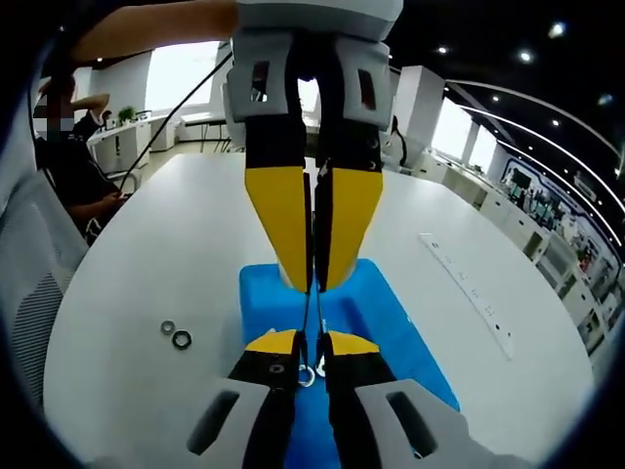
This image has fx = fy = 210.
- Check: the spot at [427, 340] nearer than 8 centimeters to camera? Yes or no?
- no
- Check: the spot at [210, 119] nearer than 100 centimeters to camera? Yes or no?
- yes
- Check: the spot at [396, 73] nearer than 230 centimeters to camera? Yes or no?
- no
